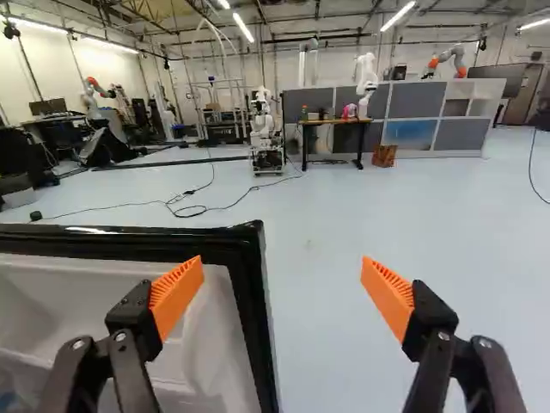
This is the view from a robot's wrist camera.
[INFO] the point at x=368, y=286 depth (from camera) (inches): 7
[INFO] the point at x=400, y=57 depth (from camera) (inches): 271
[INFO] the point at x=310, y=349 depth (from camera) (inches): 34
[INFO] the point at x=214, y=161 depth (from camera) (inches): 165
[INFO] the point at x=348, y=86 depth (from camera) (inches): 129
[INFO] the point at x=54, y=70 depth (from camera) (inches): 188
